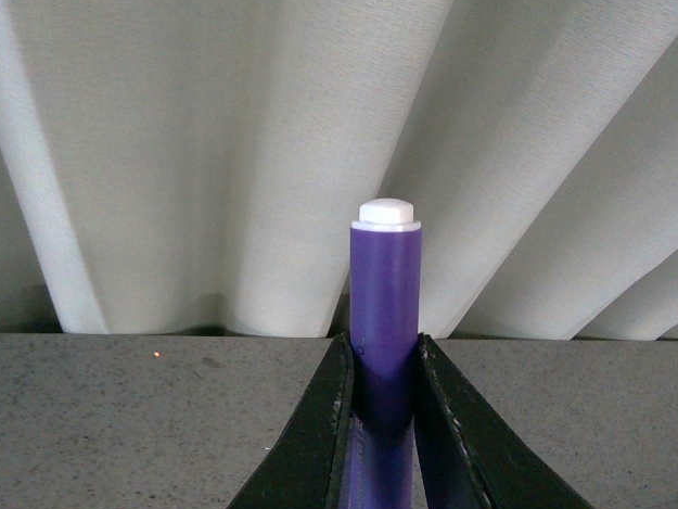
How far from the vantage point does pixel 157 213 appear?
0.948 feet

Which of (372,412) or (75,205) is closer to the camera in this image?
(372,412)

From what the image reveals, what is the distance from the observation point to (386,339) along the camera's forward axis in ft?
0.289

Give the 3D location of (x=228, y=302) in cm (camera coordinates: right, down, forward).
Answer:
(-10.2, 4.4, 40.0)

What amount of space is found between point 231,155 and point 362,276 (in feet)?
0.741

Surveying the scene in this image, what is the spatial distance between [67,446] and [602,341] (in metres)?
0.548

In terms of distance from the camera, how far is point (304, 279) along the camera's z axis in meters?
0.342

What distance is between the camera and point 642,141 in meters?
0.332

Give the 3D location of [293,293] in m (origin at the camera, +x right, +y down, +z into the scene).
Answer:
(-0.037, 0.032, 0.356)

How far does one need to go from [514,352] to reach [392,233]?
1.416 feet

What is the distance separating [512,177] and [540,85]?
62 millimetres

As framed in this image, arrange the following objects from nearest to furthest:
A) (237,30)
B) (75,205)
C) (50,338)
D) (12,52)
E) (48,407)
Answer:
(12,52)
(237,30)
(75,205)
(48,407)
(50,338)

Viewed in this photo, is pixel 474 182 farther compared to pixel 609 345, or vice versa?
pixel 609 345

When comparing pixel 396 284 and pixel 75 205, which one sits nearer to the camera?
pixel 396 284

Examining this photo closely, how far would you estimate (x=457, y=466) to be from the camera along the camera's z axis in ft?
0.213

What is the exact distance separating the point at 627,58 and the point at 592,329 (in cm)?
38.7

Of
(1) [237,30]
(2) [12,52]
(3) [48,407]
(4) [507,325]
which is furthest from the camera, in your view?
(4) [507,325]

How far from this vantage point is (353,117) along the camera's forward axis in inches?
9.34

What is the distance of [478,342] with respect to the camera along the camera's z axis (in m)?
0.460

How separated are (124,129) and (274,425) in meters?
0.238

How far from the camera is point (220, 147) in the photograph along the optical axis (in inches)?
11.03

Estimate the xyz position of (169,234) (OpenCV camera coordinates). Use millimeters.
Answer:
(-121, -14, 309)

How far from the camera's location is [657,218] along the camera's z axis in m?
0.361
